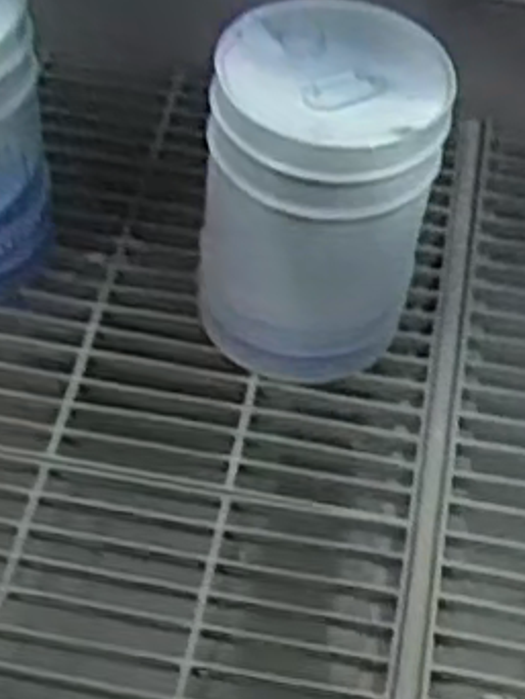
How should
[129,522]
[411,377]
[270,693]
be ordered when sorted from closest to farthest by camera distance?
[270,693] < [129,522] < [411,377]

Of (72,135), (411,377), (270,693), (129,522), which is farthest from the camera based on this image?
(72,135)

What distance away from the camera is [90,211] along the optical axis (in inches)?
69.31

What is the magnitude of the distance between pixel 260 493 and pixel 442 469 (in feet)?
0.74

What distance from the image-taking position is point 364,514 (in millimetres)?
1446

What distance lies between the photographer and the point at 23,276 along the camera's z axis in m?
1.59

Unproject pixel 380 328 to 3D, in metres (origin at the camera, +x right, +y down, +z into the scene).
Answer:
(0.146, -0.026, 1.531)

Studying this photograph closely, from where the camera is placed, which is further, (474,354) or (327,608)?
(474,354)

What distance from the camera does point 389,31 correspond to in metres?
1.40

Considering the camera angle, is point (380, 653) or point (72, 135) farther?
point (72, 135)

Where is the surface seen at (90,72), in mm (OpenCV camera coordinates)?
(-260, -417, 1885)

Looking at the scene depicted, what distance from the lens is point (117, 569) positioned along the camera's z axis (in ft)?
4.51

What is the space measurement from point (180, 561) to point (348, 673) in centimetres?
23.1

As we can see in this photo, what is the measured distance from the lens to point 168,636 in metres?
1.33

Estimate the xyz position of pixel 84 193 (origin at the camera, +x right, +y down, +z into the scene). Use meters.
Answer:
(-0.255, -0.223, 1.772)

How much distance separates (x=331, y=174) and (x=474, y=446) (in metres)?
0.41

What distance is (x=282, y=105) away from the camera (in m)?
1.35

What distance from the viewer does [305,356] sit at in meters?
1.52

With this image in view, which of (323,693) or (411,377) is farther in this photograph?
(411,377)

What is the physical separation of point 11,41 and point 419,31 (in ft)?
1.51

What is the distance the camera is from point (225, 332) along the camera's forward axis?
5.072 ft

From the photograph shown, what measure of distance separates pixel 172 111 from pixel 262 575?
0.76 metres
